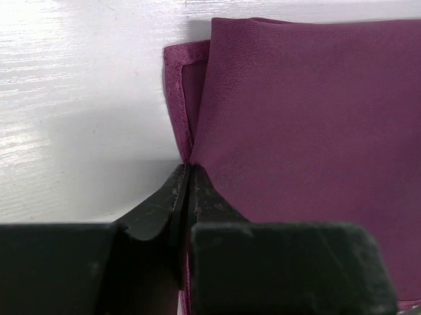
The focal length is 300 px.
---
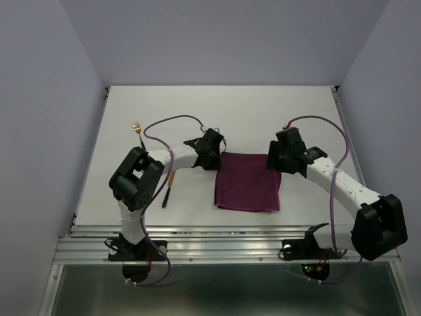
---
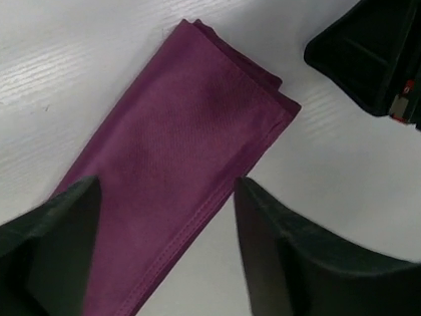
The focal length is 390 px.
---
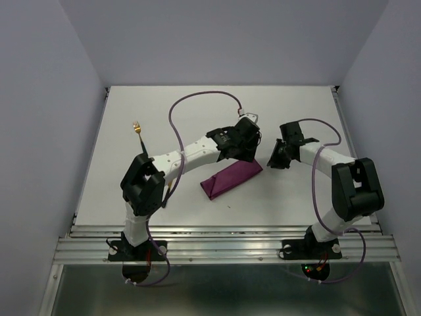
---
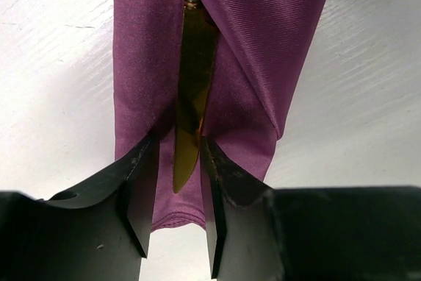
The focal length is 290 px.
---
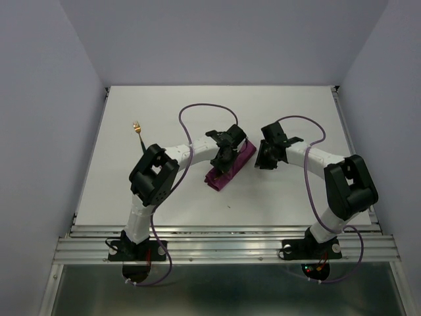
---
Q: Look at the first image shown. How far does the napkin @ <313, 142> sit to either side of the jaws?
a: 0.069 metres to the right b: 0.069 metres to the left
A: a: 0.069 metres to the right
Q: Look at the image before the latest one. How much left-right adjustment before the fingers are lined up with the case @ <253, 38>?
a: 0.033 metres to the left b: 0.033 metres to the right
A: b: 0.033 metres to the right
